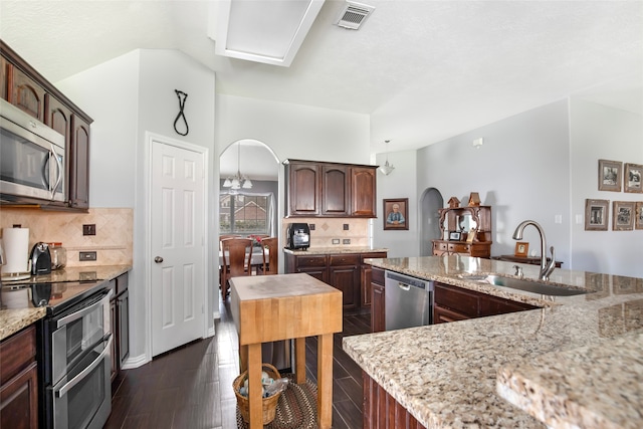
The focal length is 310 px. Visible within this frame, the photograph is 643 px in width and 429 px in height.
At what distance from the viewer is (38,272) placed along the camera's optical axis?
224 cm

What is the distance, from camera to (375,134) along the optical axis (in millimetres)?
6250

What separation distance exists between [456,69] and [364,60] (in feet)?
3.60

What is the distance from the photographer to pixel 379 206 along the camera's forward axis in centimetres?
798

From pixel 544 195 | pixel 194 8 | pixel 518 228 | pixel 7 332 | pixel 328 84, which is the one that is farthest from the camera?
pixel 544 195

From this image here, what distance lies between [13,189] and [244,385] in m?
1.74

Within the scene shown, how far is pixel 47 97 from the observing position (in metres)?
2.10

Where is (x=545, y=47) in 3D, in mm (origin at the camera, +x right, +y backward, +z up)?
(2196, -3076, 1638)

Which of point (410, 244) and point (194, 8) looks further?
point (410, 244)

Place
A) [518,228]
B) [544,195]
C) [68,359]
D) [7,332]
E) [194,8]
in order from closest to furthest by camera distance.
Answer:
[7,332] → [68,359] → [518,228] → [194,8] → [544,195]

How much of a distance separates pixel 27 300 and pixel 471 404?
6.47ft

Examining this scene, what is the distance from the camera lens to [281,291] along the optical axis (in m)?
1.71

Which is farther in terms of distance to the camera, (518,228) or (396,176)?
(396,176)

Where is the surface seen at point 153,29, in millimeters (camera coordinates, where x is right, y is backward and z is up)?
(-1421, -2645, 1561)

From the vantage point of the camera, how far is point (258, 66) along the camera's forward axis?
3.43m

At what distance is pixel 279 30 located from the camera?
7.87 ft

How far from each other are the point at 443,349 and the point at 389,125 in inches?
207

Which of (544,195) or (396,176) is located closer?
(544,195)

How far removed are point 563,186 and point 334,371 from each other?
4.17 metres

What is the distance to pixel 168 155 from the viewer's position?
304 centimetres

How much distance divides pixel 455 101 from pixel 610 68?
5.44ft

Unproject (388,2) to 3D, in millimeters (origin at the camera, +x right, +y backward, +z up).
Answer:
(506, -2373, 1606)

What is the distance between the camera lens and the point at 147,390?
7.70 feet
